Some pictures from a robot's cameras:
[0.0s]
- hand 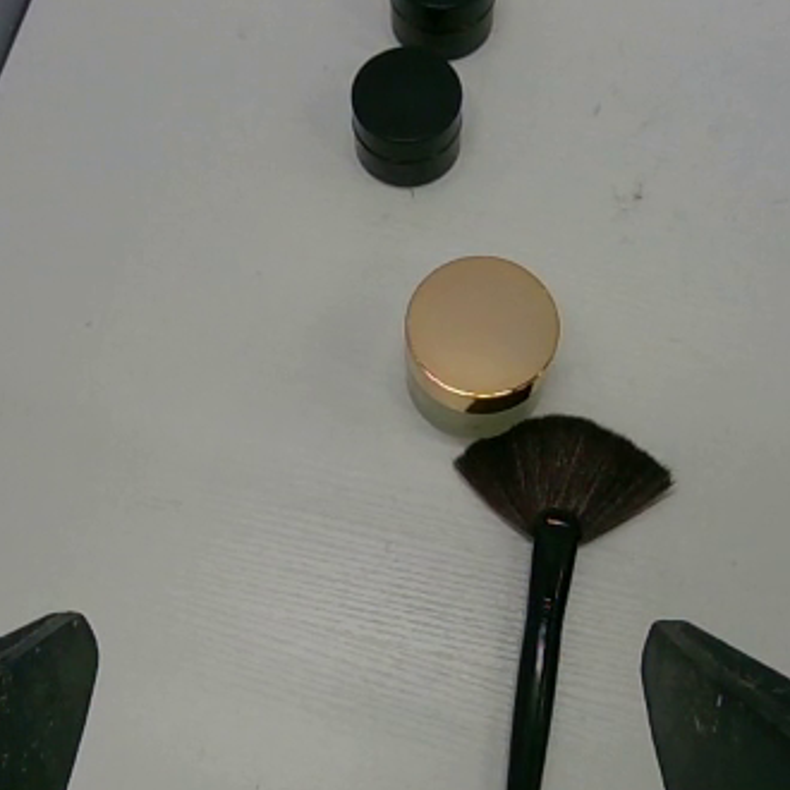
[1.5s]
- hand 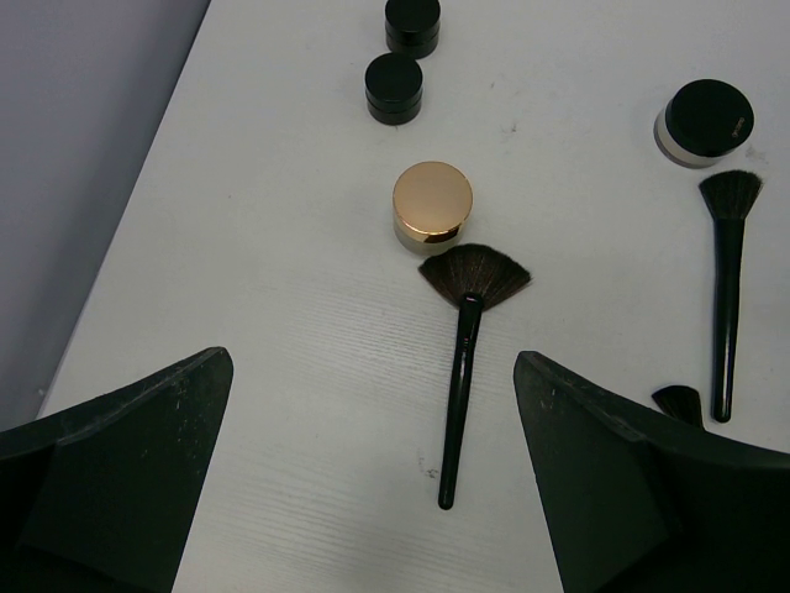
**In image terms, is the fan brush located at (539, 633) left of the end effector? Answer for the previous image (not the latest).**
No

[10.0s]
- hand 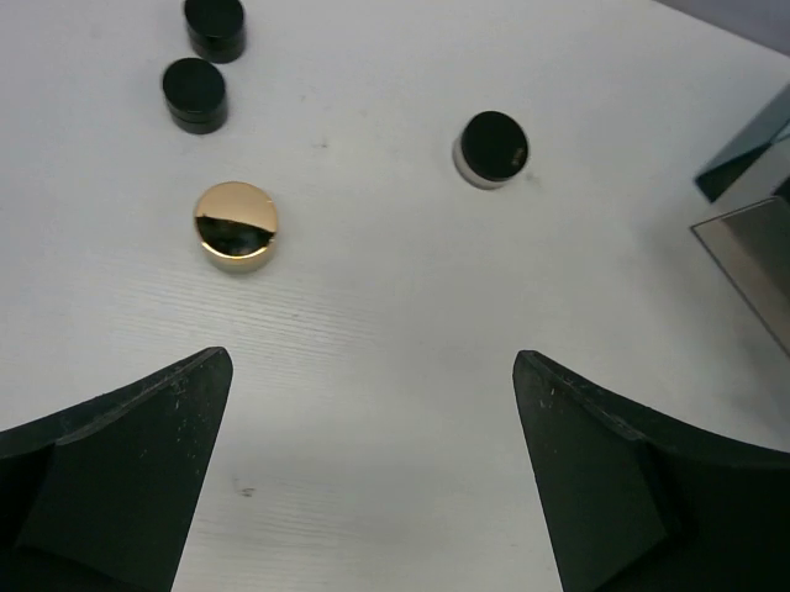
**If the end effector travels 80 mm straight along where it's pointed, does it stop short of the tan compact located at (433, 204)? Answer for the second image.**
Yes

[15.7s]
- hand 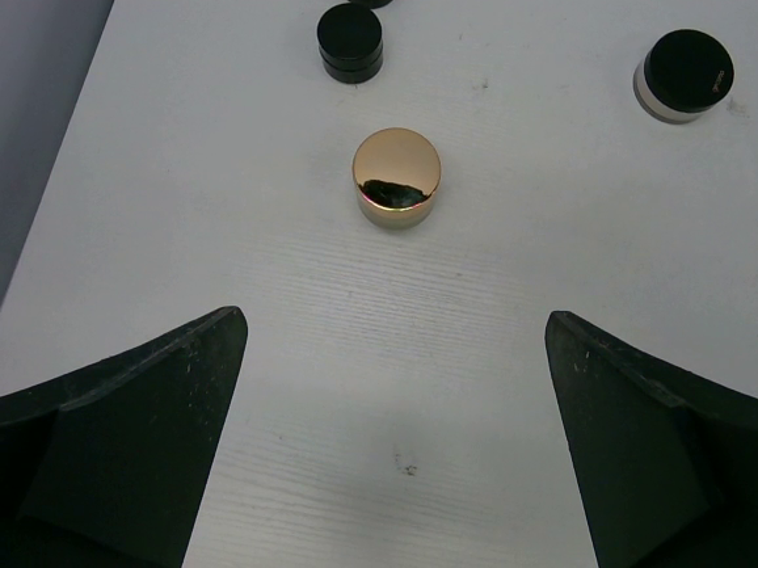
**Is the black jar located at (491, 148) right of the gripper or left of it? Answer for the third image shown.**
right

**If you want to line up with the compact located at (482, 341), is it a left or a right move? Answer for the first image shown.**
right

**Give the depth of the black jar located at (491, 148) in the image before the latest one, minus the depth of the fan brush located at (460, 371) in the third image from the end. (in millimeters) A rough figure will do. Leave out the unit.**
70

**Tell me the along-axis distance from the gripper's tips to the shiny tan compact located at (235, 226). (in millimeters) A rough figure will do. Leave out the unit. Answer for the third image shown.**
162

